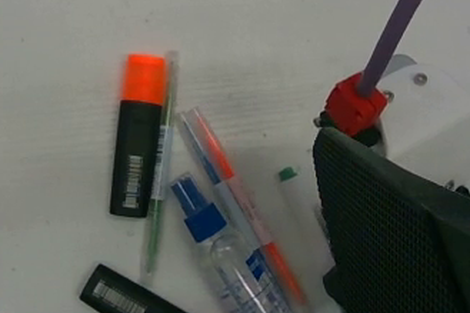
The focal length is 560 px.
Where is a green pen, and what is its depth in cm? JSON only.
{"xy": [165, 146], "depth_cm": 36.1}
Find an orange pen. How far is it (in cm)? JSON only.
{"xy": [196, 125], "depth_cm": 37.1}
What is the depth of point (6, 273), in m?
0.33
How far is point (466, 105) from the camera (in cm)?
24.4
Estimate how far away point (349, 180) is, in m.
0.12
